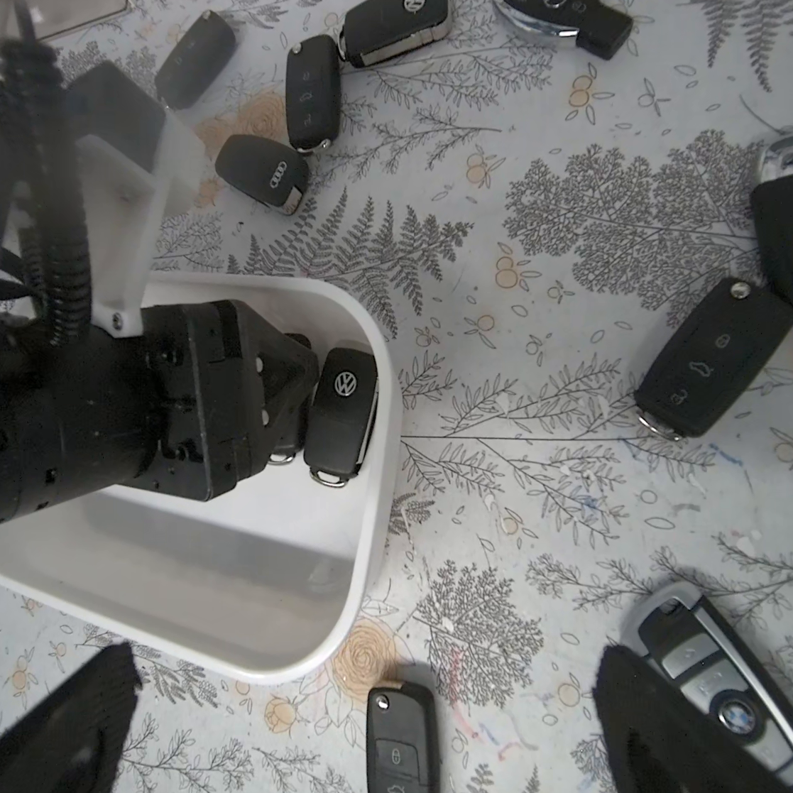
(1) If a tool sweeps the car key near (342, 409) rightward in the camera image, does the car key near (342, 409) get closer to the BMW fob near (723, 703)?
Solution: Yes
(2) Of the two sideways gaps around the BMW fob near (723, 703), is the gap to the left border the smaller one?
Solution: No
(3) If you slide a card upward over the picture from the bottom, which of the Audi fob near (266, 171) or the BMW fob near (723, 703) disappears sooner?
Solution: The BMW fob
(4) From the camera's own point of view, is the Audi fob near (266, 171) toward its left or right?
Solution: Left
